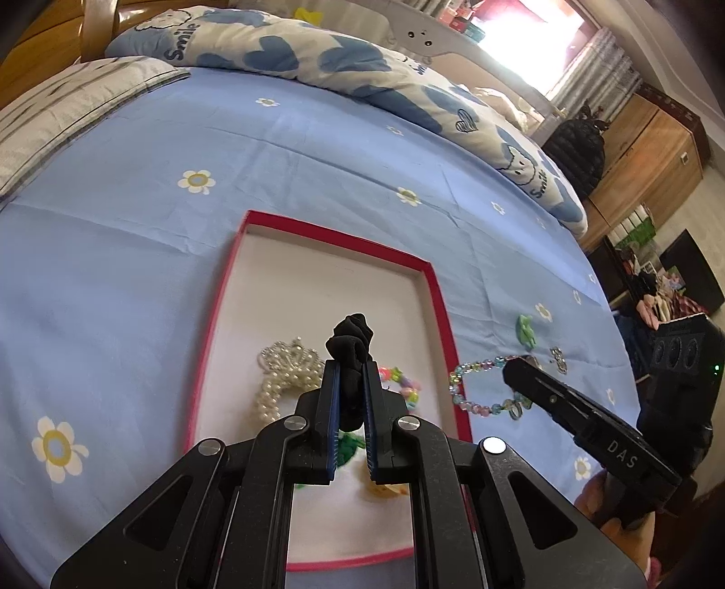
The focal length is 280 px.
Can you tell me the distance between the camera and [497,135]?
74.5 cm

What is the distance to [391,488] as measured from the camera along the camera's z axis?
0.559 ft

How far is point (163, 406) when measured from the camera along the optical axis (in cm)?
14.9

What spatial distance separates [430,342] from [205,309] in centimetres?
21.6

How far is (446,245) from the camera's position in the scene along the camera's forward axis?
40.1 cm

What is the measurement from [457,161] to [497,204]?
0.164 meters

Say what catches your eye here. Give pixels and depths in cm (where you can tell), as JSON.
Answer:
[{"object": "red-rimmed white tray", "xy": [335, 243], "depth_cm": 29.2}, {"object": "pastel glass-bead bracelet", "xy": [480, 399]}, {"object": "black ruffled fabric scrunchie", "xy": [350, 338], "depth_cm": 13.0}]

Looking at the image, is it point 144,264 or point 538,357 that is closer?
point 144,264

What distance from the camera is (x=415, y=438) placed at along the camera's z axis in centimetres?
7.3

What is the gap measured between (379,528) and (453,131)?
0.904 m

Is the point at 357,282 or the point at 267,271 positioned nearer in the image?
the point at 267,271

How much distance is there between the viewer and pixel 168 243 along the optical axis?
0.714ft

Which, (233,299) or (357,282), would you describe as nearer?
(233,299)

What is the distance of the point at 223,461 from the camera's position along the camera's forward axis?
63 millimetres

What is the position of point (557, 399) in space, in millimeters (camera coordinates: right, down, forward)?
(118, 57, 119)

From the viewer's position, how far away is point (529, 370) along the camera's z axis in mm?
141

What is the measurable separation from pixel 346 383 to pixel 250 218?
0.676ft

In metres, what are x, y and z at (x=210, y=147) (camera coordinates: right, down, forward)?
(-0.195, -0.212, 0.315)
